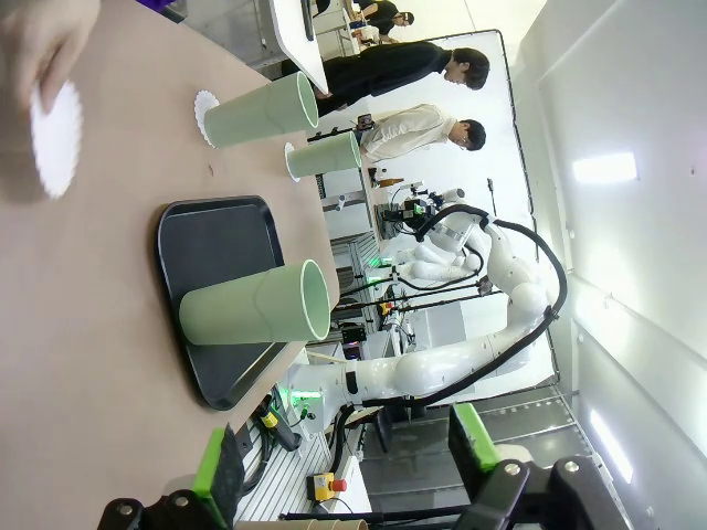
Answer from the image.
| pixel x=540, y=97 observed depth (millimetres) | 3397 |
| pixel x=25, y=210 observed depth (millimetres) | 235 |
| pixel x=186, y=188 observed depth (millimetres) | 481 |
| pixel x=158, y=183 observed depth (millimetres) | 423 |
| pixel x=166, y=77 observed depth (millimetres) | 446 |
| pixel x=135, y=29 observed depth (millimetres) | 377 |
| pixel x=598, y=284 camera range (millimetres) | 3061 |
